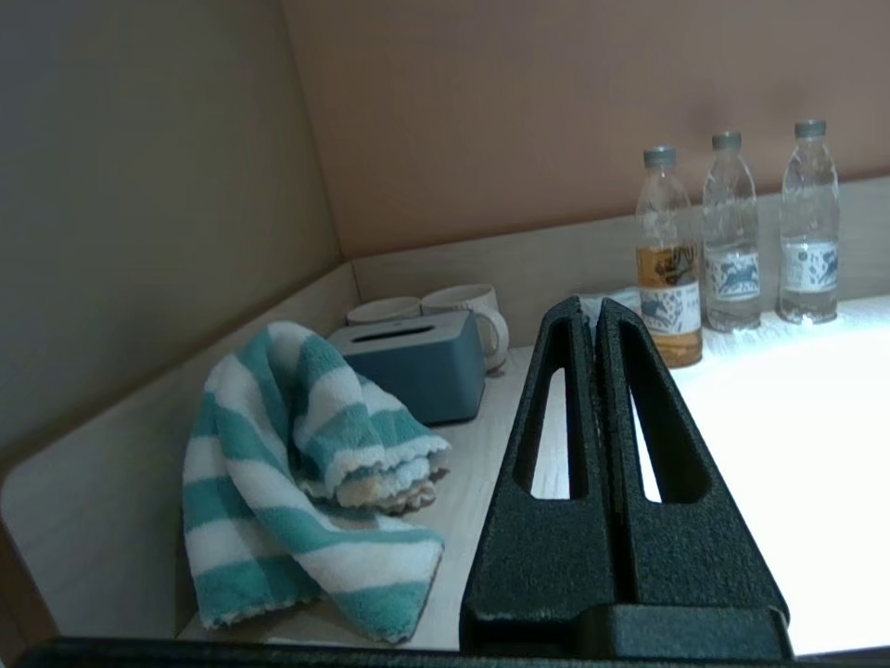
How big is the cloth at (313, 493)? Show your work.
True size ≈ 16.9 cm
Endpoints: (305, 600), (325, 340)
Size in pixels = √((325 − 305)² + (600 − 340)²) = 261 px
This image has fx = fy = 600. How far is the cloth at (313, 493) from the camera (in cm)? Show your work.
Depth = focal length × true size ÷ size in pixels = 600 × 16.9 ÷ 261 = 38.9 cm
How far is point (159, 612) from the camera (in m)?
0.37
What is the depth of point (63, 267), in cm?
34.9
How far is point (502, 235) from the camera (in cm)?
76.8
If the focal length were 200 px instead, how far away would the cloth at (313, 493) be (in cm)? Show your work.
Depth = focal length × true size ÷ size in pixels = 200 × 16.9 ÷ 261 = 13.0 cm
